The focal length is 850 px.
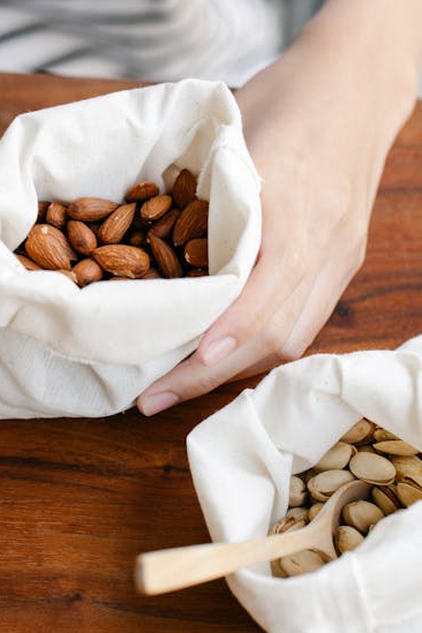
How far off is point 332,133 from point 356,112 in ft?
0.12

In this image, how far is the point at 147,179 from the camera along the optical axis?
1.67 feet

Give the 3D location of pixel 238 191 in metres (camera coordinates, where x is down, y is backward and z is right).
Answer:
(-0.06, -0.44, 0.01)

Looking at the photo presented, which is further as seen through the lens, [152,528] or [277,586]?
[152,528]

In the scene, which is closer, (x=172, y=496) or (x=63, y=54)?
(x=172, y=496)

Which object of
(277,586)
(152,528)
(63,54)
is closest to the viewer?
(277,586)

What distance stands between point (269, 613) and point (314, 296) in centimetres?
21

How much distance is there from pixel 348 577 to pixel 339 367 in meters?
0.11

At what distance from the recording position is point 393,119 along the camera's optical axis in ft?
2.08

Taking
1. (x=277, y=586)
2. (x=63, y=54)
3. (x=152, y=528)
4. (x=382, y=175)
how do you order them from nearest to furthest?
(x=277, y=586), (x=152, y=528), (x=382, y=175), (x=63, y=54)

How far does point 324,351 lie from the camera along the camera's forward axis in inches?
22.3

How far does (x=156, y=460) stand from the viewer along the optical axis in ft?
1.68

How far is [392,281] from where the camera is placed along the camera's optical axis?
597 millimetres

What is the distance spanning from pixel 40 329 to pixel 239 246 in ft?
0.35

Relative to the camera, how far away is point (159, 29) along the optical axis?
786 mm

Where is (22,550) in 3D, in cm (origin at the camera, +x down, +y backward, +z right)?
(13, -48, -11)

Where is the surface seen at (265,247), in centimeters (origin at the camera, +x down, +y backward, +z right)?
(-4, -47, 3)

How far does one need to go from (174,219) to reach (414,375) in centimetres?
16

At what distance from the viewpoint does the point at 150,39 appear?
0.79 metres

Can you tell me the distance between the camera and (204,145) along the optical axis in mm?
486

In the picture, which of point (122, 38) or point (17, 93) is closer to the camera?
point (17, 93)

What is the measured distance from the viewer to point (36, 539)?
0.48 metres

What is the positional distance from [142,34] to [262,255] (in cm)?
40
